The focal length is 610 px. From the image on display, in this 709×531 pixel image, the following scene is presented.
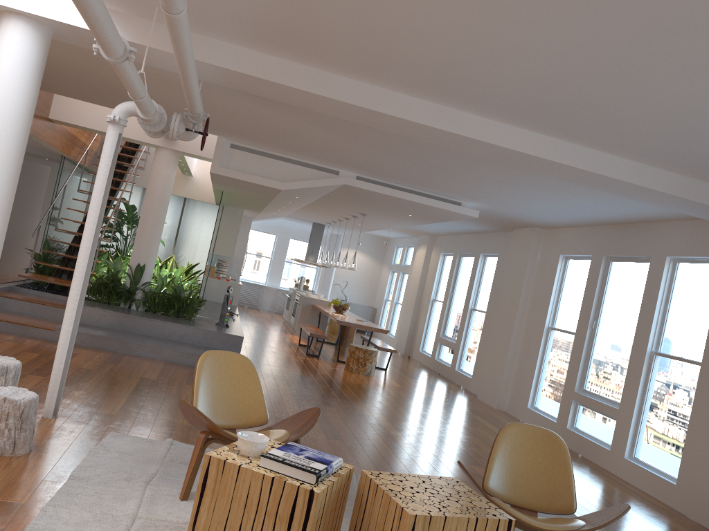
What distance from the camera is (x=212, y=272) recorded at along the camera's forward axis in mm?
12420

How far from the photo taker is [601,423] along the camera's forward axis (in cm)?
690

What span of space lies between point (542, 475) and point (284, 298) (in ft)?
45.6

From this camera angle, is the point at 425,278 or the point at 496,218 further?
the point at 425,278

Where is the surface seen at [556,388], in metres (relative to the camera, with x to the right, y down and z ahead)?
(2.60, 1.58, 7.90)

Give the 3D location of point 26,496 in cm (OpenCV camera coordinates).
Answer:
(-163, 115, 304)

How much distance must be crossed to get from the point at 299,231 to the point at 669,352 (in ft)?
40.5

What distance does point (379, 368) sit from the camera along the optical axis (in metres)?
10.4

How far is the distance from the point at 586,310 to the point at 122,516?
19.8 feet

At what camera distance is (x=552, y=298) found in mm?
8360

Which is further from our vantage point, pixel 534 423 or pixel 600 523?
pixel 534 423

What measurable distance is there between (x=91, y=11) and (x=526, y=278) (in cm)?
753

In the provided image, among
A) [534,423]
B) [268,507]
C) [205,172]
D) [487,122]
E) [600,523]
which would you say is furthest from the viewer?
[205,172]

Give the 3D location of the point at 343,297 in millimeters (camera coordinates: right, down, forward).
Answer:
(-320, 901, 17192)

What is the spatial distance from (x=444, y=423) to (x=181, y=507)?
428cm

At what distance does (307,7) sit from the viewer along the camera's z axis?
132 inches

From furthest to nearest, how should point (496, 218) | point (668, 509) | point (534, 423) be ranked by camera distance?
point (496, 218)
point (534, 423)
point (668, 509)

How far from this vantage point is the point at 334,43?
3.79 m

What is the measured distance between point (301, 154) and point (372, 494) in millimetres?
5089

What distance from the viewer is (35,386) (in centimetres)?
497

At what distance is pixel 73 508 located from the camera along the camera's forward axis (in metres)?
3.01

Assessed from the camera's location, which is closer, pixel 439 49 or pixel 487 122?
pixel 439 49

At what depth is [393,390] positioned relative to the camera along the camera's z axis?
8580mm
